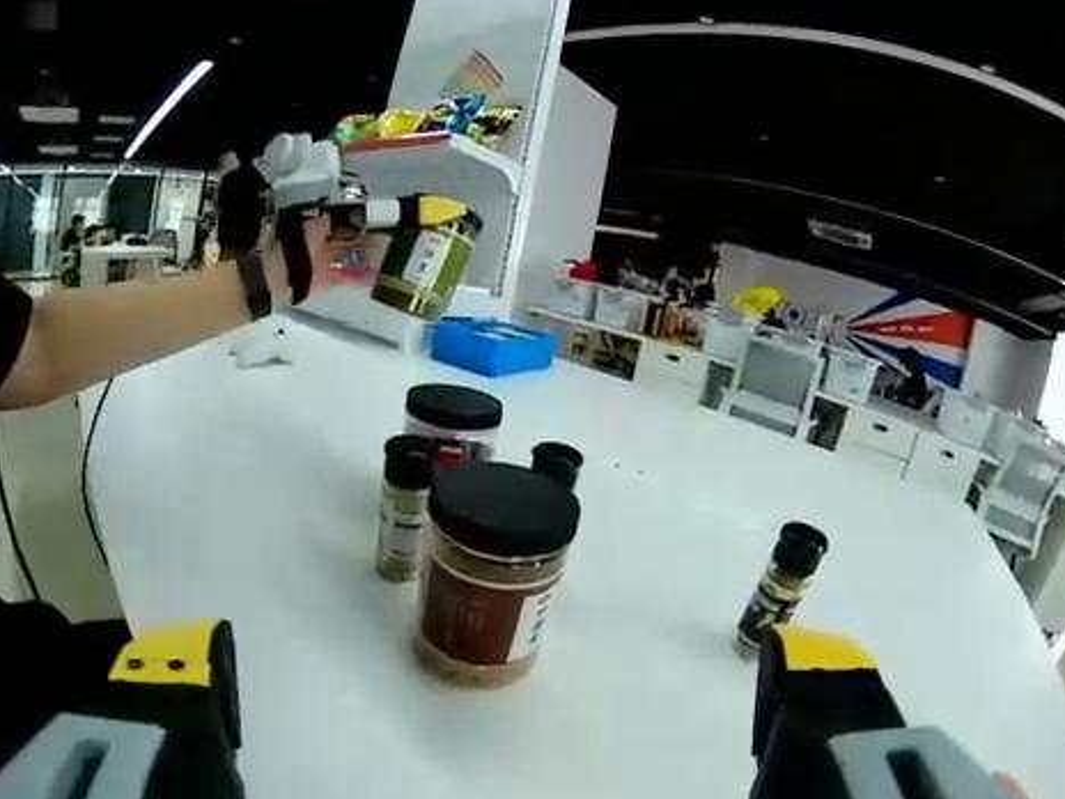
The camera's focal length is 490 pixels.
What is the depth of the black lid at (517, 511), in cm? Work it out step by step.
Real size: about 7.8 cm
Opposite edges: (430, 500), (576, 519)
Size in the image = sqrt((576 - 430)^2 + (519 - 500)^2) = 147 px
Depth = focal length * real size / size in the image = 490 * 7.8 / 147 = 26.0 cm
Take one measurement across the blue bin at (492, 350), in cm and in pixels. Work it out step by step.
Real size: about 29.9 cm
Opposite edges: (432, 343), (553, 352)
Size in the image = sqrt((553 - 432)^2 + (352 - 343)^2) = 121 px
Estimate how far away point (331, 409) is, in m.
0.683
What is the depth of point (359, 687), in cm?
24.3
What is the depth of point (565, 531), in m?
0.243
